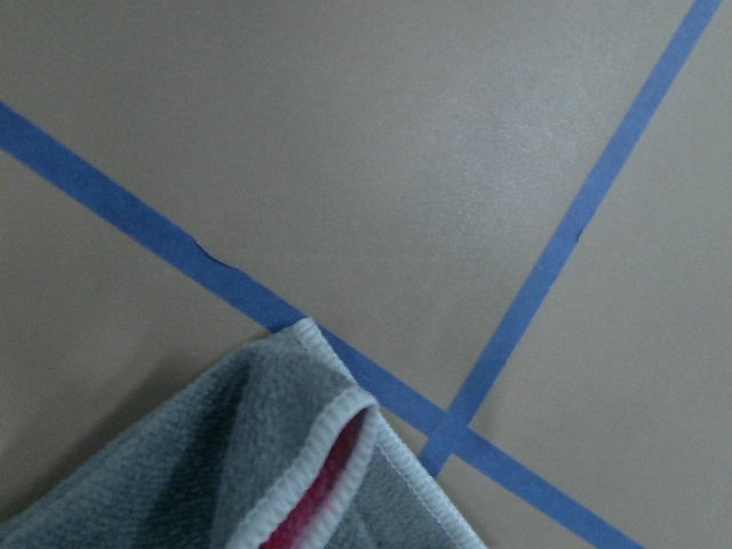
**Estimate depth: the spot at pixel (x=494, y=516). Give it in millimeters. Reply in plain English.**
The depth of the spot at pixel (x=494, y=516) is 184 mm.

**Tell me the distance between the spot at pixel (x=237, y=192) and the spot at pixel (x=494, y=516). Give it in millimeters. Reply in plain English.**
Straight-line distance, the spot at pixel (x=237, y=192) to the spot at pixel (x=494, y=516): 139 mm.

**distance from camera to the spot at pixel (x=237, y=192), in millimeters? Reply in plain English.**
The distance from the camera to the spot at pixel (x=237, y=192) is 157 mm.

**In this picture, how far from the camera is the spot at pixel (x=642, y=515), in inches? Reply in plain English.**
From where the picture was taken, the spot at pixel (x=642, y=515) is about 8.0 in away.

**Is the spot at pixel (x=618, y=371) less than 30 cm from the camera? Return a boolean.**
true

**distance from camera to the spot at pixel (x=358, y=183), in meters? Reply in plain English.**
From the lens, the spot at pixel (x=358, y=183) is about 0.167 m away.

